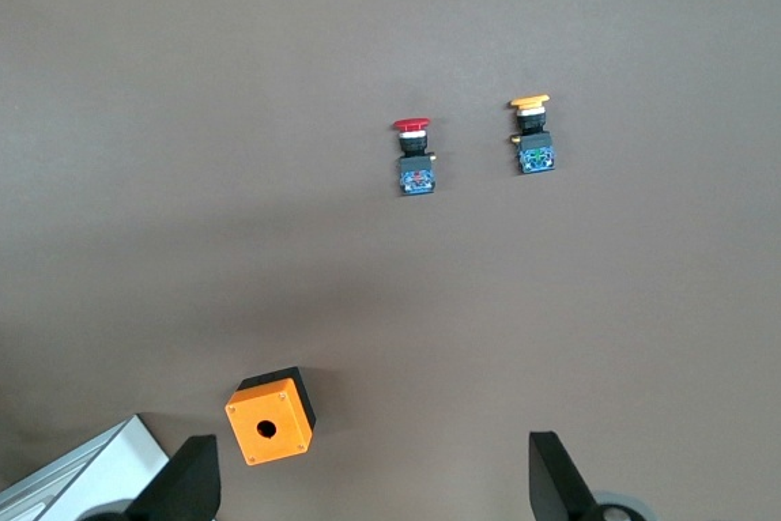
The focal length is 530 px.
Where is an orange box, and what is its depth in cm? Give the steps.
Position in the image: (271, 415)
Edge pixels: (258, 377), (284, 457)
Apparent size = √((284 - 258)² + (457 - 377)²) = 84 px
Actual size ≈ 9.6 cm
Distance from the camera = focal length · actual size / apparent size = 530 · 9.6 / 84 = 60.6 cm
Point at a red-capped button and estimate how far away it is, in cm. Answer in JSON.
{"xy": [415, 123], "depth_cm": 53.6}
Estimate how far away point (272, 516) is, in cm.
67.3
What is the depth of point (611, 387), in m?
0.63
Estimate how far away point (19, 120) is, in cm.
56.4
